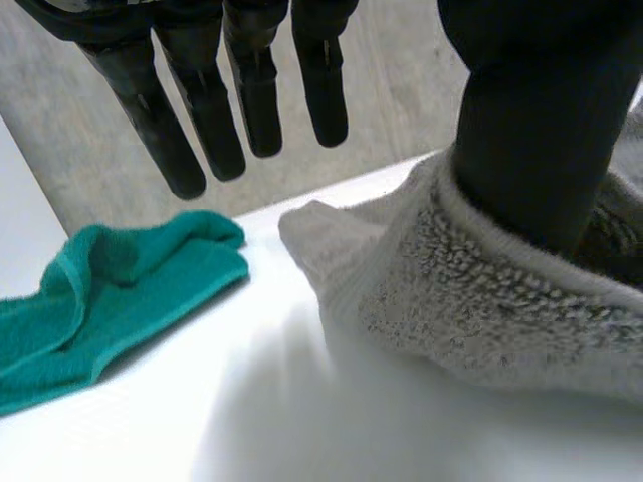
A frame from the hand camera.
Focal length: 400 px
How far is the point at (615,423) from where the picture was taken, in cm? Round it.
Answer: 13 cm
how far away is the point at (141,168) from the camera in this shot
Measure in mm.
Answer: 635 mm
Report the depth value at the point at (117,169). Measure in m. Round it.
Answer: 0.63 m
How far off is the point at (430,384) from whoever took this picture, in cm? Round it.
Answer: 17 cm
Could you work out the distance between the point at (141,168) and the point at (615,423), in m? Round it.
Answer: 0.66 m
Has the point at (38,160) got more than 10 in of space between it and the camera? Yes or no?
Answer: Yes
